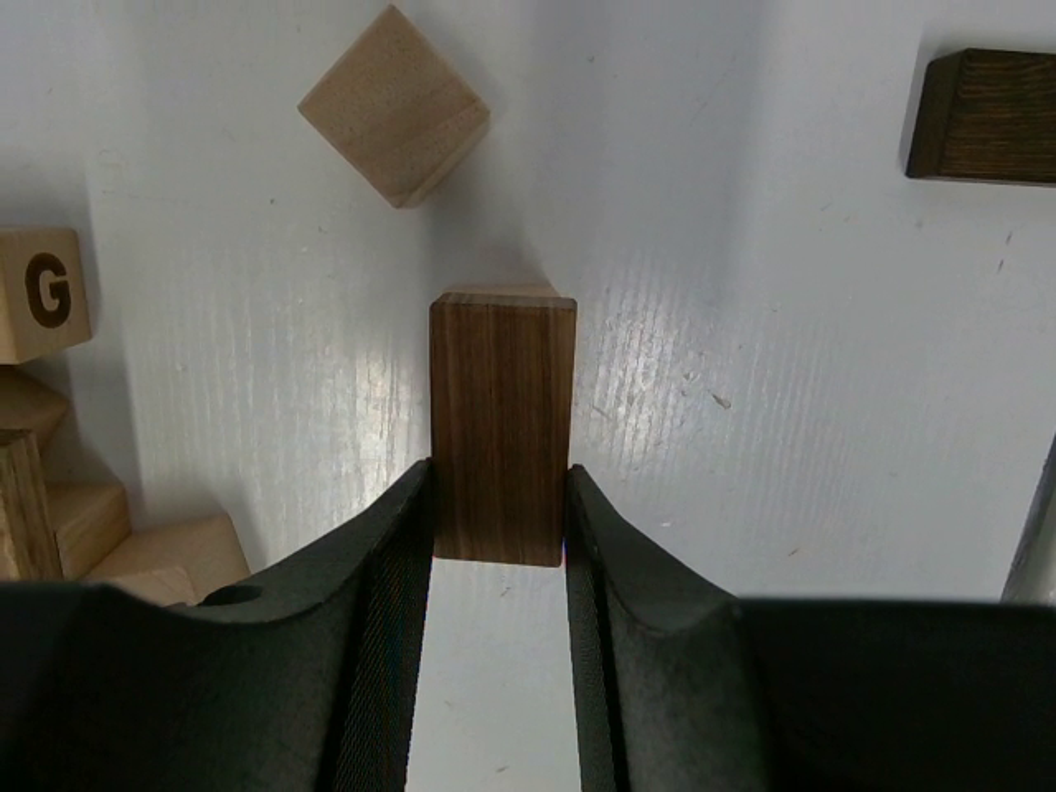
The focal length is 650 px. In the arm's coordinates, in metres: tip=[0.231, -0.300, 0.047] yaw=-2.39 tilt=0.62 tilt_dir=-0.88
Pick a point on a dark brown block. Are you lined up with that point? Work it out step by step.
Dark brown block: at (504, 342)
Going straight down, the gripper lands at: (500, 476)
Offset right in the picture ≈ 0.000 m
Offset up in the picture ≈ 0.033 m
Picture right, in the arm's axes = (cos(yaw), sin(yaw)) = (cos(-2.39), sin(-2.39)) = (-0.731, -0.683)
Picture up, in the arm's axes = (-sin(yaw), cos(yaw)) = (0.683, -0.731)
Move = offset right × picture right + offset up × picture up = 0.000 × (-0.731, -0.683) + 0.033 × (0.683, -0.731) = (0.023, -0.024) m
Target = tip + move = (0.231, -0.300) + (0.023, -0.024) = (0.254, -0.324) m
Length of the move = √(0.023² + (-0.024)²) = 0.033 m
Lined up (within 0.02 m)? 0.033 ≥ 0.02, so no
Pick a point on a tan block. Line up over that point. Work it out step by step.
Tan block: at (393, 108)
Going straight down, the gripper lands at: (500, 476)
Offset right in the picture ≈ -0.023 m
Offset up in the picture ≈ 0.081 m
Picture right, in the arm's axes = (cos(yaw), sin(yaw)) = (cos(-2.39), sin(-2.39)) = (-0.731, -0.683)
Picture up, in the arm's axes = (-sin(yaw), cos(yaw)) = (0.683, -0.731)
Move = offset right × picture right + offset up × picture up = -0.023 × (-0.731, -0.683) + 0.081 × (0.683, -0.731) = (0.072, -0.044) m
Target = tip + move = (0.231, -0.300) + (0.072, -0.044) = (0.303, -0.344) m
Length of the move = √(0.072² + (-0.044)²) = 0.084 m
Lined up before moving (within 0.02 m)? 0.084 ≥ 0.02, so no
